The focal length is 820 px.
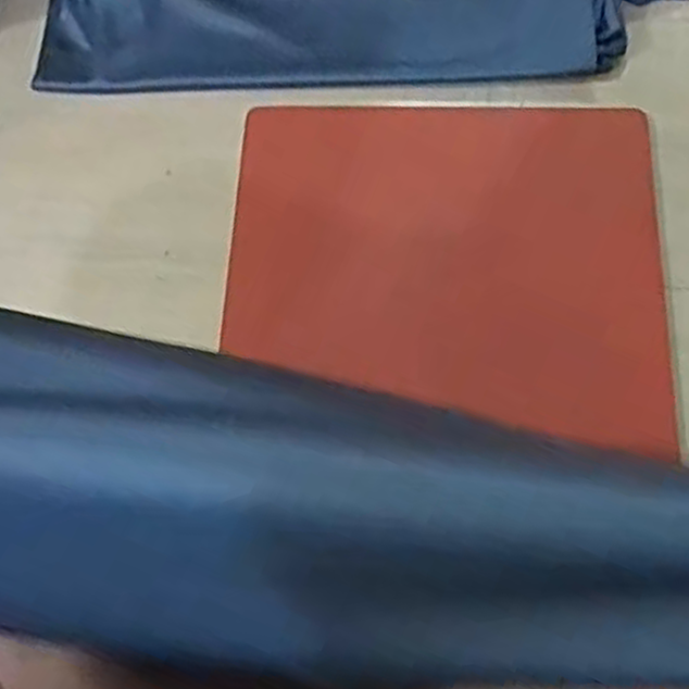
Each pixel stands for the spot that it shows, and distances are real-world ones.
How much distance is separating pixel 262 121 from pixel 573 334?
36.0cm

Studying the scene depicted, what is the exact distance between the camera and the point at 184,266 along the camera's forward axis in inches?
29.92

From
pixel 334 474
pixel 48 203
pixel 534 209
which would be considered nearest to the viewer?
pixel 334 474

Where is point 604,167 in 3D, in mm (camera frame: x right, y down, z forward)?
(229, -154, 705)

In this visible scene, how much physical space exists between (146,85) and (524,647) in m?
0.716

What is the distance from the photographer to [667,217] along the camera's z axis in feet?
2.413

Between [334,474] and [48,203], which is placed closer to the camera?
[334,474]

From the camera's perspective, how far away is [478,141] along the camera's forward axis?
0.714m

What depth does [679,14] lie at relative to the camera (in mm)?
814

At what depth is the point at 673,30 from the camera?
0.808 meters

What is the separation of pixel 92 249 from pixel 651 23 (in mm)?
586

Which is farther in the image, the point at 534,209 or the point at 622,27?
the point at 622,27

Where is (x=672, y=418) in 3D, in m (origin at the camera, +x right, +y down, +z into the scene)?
(0.264, 0.060, 0.634)

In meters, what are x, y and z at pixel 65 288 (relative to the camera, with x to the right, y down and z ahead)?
(-0.245, -0.048, 0.753)

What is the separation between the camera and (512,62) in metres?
0.804

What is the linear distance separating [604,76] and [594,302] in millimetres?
266

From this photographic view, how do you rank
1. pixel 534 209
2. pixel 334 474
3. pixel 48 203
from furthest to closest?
pixel 48 203 > pixel 534 209 > pixel 334 474

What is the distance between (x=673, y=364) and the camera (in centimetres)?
67.1

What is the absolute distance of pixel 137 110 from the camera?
0.811 metres

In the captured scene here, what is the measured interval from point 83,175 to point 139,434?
0.561 metres

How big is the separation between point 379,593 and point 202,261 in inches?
21.13

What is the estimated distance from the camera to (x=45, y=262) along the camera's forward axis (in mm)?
754
